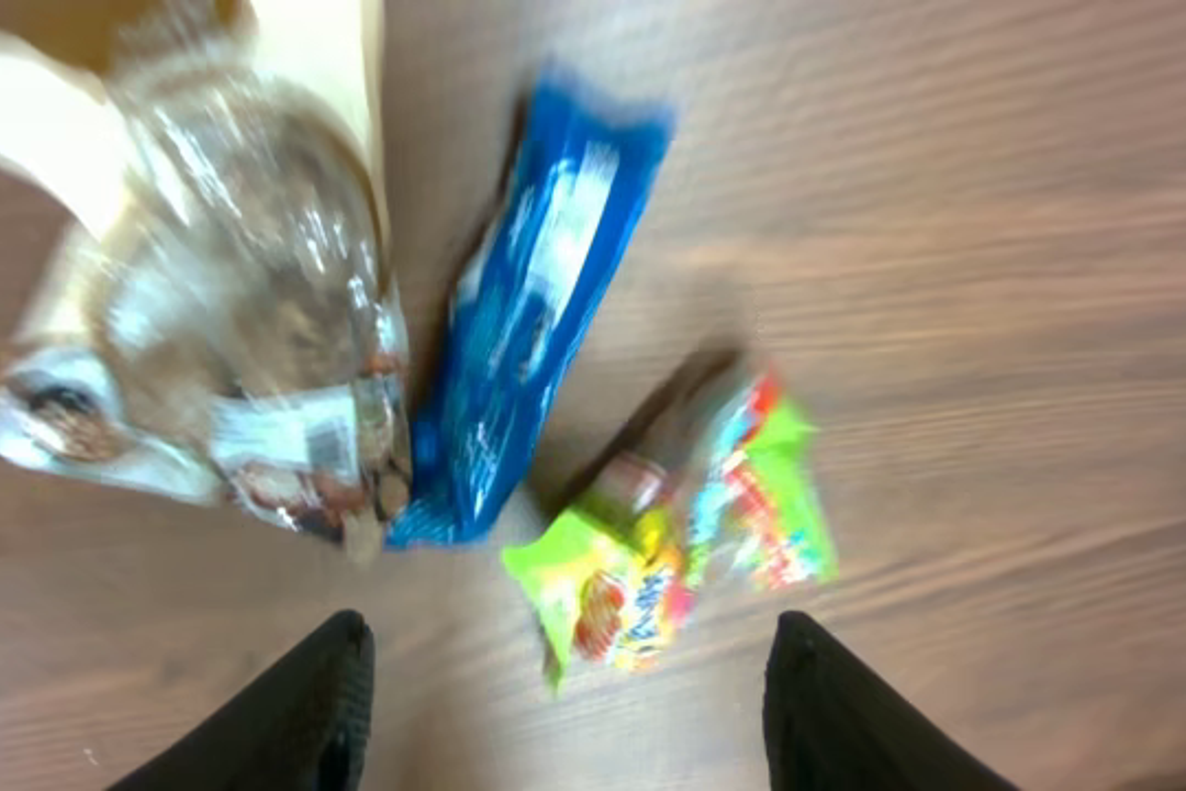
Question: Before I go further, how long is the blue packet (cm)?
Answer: about 18.2 cm

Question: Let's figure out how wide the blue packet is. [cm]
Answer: about 4.7 cm

